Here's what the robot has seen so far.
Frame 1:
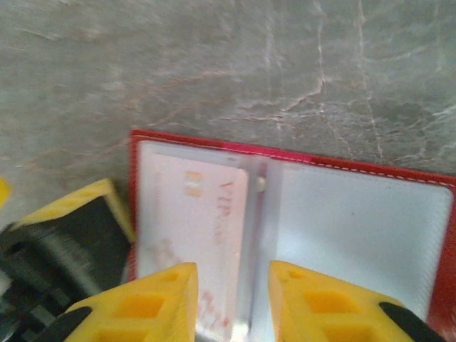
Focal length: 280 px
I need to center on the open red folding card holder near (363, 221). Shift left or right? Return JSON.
{"answer": "right"}

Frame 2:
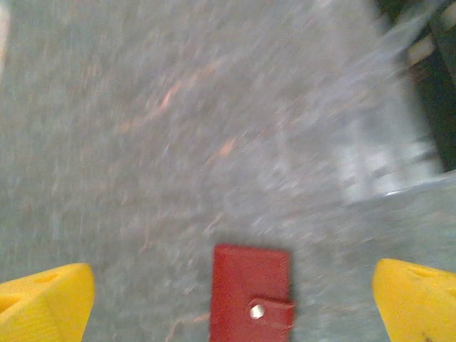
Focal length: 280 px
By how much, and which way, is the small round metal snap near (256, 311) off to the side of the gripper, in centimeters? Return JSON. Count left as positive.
{"left_cm": -2.3}

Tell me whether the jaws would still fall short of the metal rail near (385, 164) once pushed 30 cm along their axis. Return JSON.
{"answer": false}

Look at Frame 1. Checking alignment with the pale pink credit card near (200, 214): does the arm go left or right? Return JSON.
{"answer": "left"}

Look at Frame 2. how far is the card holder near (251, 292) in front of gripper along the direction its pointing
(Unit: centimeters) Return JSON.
{"answer_cm": 11.2}

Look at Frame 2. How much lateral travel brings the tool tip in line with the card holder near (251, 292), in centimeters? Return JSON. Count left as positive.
{"left_cm": -1.8}

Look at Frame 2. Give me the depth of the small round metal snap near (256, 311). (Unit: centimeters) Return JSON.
{"answer_cm": 25.2}

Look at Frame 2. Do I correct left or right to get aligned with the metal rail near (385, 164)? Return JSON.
{"answer": "right"}

